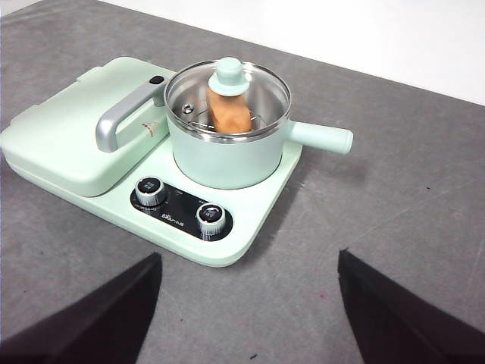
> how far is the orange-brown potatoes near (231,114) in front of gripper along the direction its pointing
Roughly 12.4in ahead of the tips.
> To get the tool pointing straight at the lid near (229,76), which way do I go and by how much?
Needs 0.9in to the left and 1.7in up to point at the lid near (229,76).
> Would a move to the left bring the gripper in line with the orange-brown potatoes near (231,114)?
yep
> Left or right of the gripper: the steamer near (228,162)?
Easy: left.
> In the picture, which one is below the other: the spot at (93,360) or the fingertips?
The spot at (93,360) appears below the fingertips in the picture.
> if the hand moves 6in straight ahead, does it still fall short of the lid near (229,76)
yep
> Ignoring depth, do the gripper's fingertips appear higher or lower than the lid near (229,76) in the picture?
The gripper's fingertips are lower in the picture.
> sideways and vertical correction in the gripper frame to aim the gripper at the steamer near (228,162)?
Aligning the claw with the steamer near (228,162) in the tool frame takes 0.9in to the left and 2.1in down.
